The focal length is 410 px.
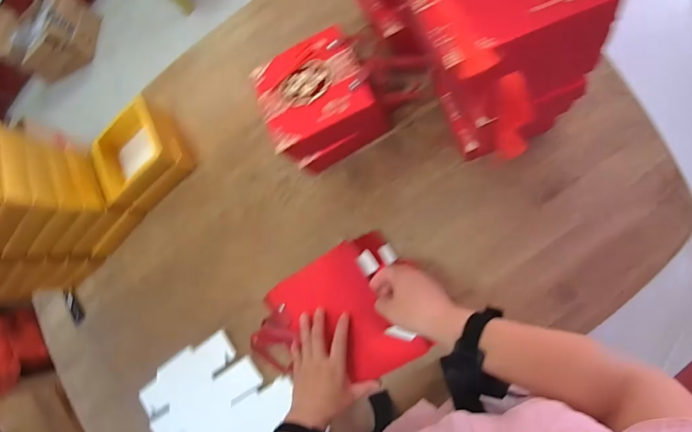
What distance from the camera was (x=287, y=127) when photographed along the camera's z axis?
0.508m

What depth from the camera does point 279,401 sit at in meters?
0.589

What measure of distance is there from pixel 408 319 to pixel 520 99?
0.815 feet

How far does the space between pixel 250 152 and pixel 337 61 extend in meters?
0.244

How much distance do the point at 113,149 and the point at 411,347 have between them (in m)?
0.613

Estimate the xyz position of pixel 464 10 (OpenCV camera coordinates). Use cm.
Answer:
(7.4, -13.3, 23.3)

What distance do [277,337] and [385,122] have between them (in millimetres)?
361

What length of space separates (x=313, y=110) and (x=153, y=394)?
1.900 feet

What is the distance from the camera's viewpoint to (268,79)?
52.3cm

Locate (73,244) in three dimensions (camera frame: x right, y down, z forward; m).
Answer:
(-0.480, 0.047, 0.601)

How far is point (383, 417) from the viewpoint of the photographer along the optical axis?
53.6cm

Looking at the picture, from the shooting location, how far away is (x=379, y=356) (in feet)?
1.772

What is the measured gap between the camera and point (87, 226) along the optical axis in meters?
0.588

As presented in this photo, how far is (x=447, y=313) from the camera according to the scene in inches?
15.95

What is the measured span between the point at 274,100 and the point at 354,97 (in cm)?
10.8

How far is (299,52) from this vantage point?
0.513 meters

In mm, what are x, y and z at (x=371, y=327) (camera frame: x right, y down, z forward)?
(33, 152, 544)

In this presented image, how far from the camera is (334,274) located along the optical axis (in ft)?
1.860
